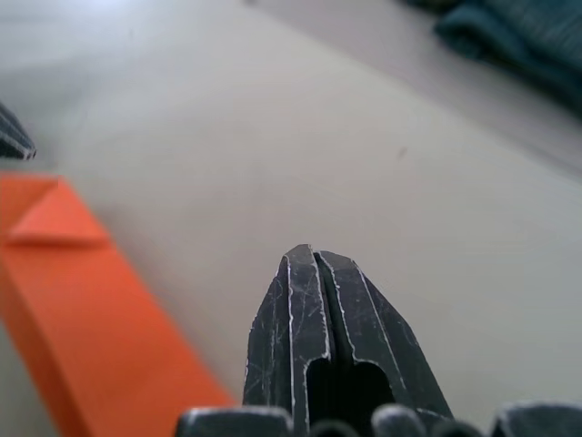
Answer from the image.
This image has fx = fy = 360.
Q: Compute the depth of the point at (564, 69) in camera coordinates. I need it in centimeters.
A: About 27.8 centimeters
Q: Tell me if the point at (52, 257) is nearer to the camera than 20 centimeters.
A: Yes
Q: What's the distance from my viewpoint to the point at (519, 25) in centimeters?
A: About 30.4 centimeters
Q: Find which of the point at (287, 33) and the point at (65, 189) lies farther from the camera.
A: The point at (287, 33)
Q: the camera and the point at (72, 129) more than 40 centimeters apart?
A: No
